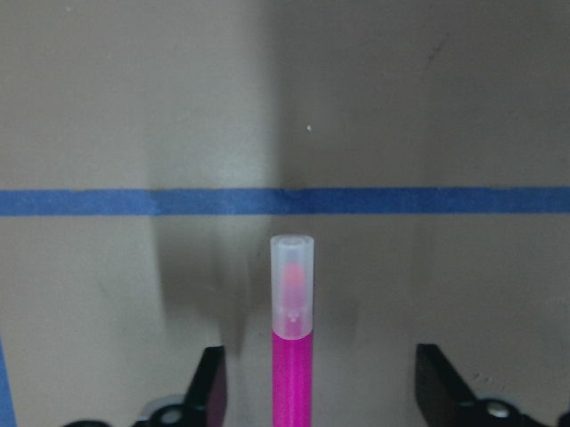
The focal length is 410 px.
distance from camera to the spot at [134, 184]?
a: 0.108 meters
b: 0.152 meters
b
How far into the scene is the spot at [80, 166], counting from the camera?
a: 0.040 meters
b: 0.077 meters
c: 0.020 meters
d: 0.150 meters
d
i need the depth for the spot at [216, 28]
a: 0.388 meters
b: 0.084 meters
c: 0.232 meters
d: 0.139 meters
d
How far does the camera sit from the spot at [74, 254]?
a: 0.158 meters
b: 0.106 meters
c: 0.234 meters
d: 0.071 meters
a
